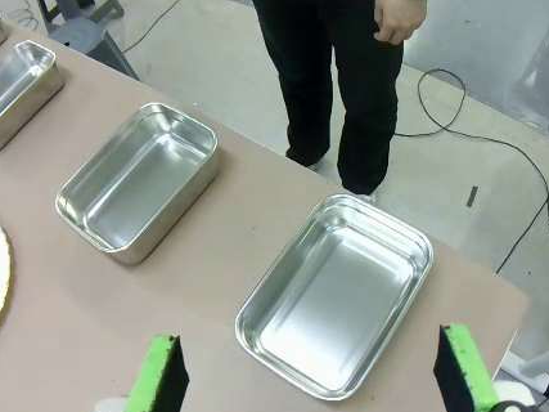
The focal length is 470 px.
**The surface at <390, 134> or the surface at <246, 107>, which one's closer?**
The surface at <390, 134>

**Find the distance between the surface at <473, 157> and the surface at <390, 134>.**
0.5 metres

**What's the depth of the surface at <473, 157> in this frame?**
1.6 metres

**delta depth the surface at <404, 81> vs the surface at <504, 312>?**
1.4 metres

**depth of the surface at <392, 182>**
1.6 metres

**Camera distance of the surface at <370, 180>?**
1.4 metres

